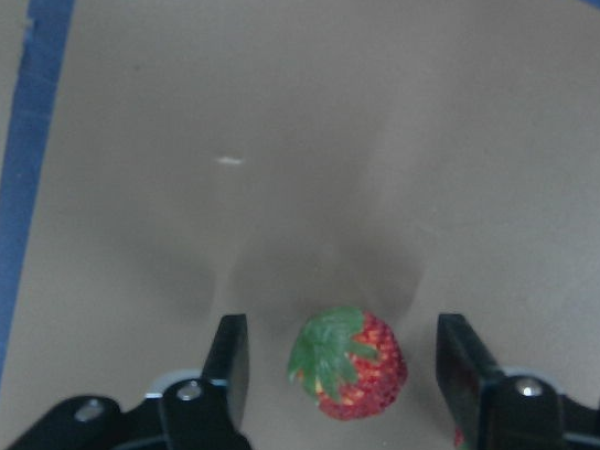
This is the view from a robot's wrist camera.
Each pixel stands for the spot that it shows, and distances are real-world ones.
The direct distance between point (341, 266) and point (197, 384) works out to 5.7 cm.
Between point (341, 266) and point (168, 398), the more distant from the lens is point (341, 266).
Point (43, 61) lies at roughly 12.6 cm from the camera.
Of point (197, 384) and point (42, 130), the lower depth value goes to point (197, 384).
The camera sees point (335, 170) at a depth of 13.8 cm.
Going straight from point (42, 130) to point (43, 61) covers 1.8 cm.
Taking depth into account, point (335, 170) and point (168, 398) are 7.0 cm apart.
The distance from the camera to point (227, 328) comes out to 14.4 cm.
